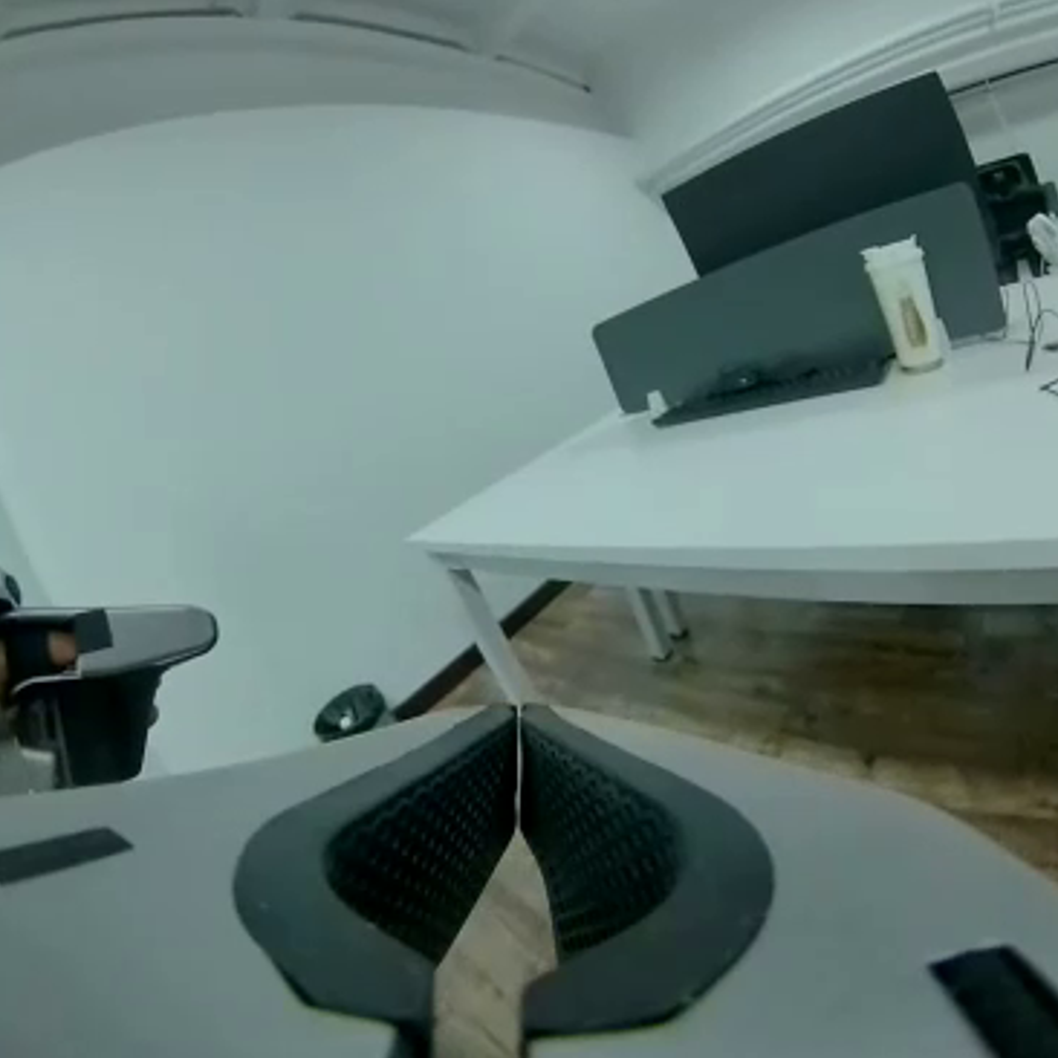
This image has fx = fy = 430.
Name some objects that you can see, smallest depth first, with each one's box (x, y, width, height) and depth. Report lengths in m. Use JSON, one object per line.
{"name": "white plastic bottle", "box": [861, 237, 84, 136], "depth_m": 0.477}
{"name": "grey desk divider panel", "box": [593, 182, 413, 231], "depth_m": 0.664}
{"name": "black keyboard", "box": [653, 358, 234, 70], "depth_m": 0.791}
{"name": "black computer monitor", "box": [665, 72, 312, 203], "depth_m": 0.828}

